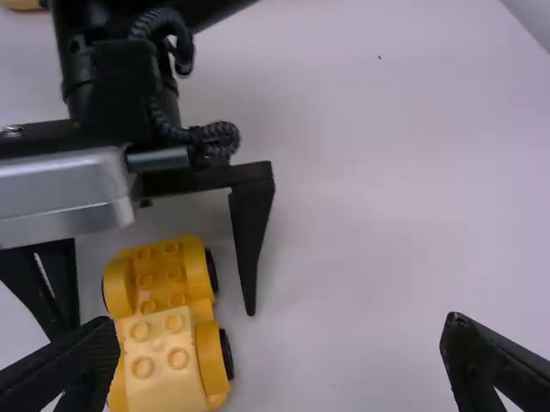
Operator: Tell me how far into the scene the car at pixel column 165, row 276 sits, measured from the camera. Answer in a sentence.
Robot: The distance from the camera to the car at pixel column 165, row 276 is 190 mm.
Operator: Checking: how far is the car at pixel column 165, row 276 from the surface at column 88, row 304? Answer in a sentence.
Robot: The direct distance between the car at pixel column 165, row 276 and the surface at column 88, row 304 works out to 56 mm.
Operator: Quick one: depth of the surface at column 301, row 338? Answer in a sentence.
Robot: The distance between the lens and the surface at column 301, row 338 is 198 mm.
